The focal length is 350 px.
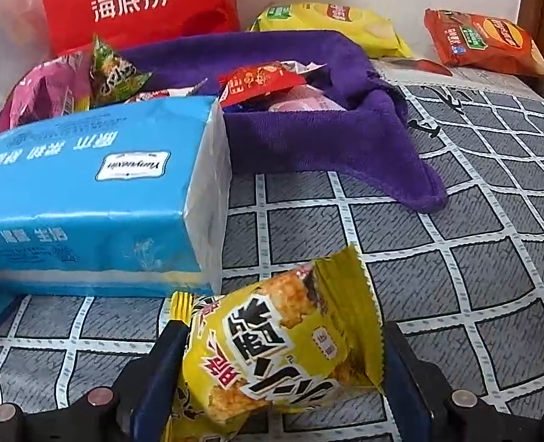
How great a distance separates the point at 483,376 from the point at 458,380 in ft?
0.038

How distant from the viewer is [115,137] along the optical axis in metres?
0.133

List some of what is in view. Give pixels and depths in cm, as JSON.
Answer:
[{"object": "yellow chip bag", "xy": [333, 21], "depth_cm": 35.5}, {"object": "yellow snack packet", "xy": [277, 353], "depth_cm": 8.5}, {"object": "blue tissue pack", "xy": [84, 200], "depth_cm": 11.1}, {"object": "red chip bag", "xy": [484, 41], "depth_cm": 35.3}, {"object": "purple towel", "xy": [316, 137], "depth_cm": 18.6}, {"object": "red packet", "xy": [260, 80], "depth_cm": 21.4}]

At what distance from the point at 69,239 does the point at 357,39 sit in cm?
35.1

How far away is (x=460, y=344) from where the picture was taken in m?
0.120

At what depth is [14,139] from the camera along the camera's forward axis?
14.8cm

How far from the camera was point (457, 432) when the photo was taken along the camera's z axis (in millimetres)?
59

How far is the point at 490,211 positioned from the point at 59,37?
47.4 centimetres

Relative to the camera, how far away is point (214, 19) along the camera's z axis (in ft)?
1.094

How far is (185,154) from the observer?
12.4 centimetres

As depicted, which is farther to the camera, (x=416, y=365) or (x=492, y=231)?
(x=492, y=231)

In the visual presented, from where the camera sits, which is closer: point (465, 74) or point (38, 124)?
point (38, 124)

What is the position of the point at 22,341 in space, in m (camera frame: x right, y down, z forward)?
(-0.119, 0.055, 0.128)

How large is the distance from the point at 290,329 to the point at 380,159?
0.129m

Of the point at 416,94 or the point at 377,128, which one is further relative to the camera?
the point at 416,94

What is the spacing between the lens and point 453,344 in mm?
120

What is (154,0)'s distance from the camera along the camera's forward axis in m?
0.314

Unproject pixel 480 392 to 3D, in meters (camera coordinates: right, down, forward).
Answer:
(0.079, 0.064, 0.103)
